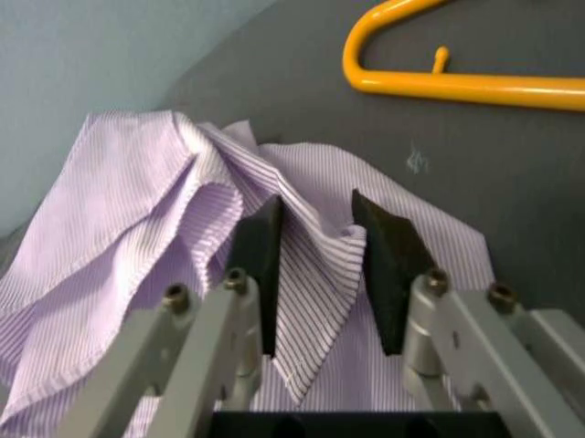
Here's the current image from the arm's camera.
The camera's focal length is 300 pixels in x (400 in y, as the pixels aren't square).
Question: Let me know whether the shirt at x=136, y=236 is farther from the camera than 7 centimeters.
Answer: Yes

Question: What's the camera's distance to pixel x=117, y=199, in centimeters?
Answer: 17.6 centimeters

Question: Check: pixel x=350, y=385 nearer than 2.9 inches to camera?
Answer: No

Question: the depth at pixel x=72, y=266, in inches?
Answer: 6.7 inches

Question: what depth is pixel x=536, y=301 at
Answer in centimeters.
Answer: 10.9 centimeters

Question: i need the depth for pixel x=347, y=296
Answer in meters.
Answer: 0.126 meters

